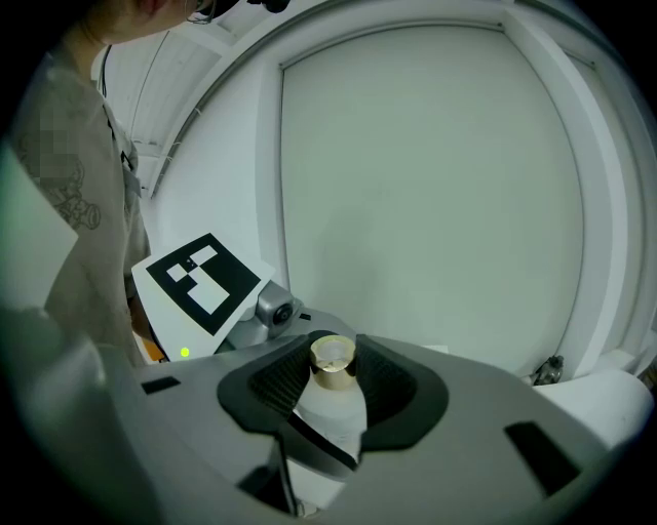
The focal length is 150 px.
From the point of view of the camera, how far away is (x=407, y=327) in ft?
1.973

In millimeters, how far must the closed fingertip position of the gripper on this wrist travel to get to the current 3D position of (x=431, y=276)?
584

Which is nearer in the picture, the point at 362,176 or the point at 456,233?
the point at 456,233

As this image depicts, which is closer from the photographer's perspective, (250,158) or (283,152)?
(250,158)

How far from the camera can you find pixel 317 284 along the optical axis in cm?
74.2

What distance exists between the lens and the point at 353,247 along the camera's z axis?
64.3cm

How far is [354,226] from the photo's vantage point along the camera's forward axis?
627mm

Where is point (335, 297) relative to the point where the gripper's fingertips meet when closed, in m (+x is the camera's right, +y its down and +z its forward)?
(0.028, 0.124, 0.610)

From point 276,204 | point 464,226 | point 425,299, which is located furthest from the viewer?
point 276,204

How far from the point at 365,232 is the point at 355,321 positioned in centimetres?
41.0

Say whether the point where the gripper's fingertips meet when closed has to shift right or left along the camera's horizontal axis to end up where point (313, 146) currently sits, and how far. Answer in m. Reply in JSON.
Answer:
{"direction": "left", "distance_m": 0.075}

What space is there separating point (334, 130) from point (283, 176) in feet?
1.116

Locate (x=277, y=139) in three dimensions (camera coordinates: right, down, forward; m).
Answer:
(-0.299, -0.682, 0.720)

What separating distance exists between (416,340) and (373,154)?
2.694ft

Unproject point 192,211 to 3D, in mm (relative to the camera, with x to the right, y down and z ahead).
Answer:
(-1104, -390, 964)

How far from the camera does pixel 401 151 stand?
1.647ft

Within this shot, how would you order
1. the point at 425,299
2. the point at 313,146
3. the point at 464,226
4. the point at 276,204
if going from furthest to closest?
1. the point at 276,204
2. the point at 313,146
3. the point at 425,299
4. the point at 464,226

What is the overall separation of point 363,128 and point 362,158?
0.147 meters

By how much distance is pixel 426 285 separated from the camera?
0.547 m

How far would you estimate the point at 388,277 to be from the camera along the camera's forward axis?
0.602m

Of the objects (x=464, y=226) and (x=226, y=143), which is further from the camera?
(x=226, y=143)

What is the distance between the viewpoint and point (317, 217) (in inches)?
27.20

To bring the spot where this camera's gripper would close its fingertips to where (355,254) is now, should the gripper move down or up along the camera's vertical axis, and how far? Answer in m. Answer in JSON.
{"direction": "up", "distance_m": 0.077}

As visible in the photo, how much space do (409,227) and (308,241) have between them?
0.444 metres

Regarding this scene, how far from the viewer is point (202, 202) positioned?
34.98 inches

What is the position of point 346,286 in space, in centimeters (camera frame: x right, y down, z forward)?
(7.1, 11.7, 68.3)

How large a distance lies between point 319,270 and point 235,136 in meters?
0.920
